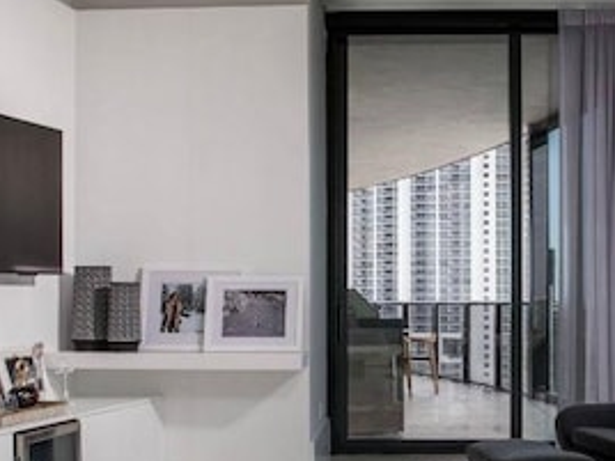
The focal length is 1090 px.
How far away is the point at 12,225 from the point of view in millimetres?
5119

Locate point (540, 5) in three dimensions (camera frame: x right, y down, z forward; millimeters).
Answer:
(1489, -1437, 6882)

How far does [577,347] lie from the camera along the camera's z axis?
681cm

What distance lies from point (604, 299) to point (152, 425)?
292 cm

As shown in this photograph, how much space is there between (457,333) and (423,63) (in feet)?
5.88

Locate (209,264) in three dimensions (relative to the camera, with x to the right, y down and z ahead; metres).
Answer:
(-0.51, 0.18, 5.83)

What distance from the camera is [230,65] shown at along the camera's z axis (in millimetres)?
5866

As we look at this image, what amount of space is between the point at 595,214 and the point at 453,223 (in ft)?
3.08

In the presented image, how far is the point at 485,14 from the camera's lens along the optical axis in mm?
6957

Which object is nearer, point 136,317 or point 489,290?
point 136,317

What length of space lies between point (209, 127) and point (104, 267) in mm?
922

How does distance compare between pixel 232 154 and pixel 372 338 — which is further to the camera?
pixel 372 338

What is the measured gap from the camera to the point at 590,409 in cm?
494

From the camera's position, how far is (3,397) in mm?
4896

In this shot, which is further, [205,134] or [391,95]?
[391,95]

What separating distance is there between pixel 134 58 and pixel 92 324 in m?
1.44

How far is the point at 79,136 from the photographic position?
5.96m

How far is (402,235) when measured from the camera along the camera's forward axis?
23.4 feet

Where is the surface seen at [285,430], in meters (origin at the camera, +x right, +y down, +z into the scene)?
(-0.11, 1.05, 5.72)

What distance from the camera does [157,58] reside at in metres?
5.91

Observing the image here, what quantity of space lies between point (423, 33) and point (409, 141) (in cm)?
70
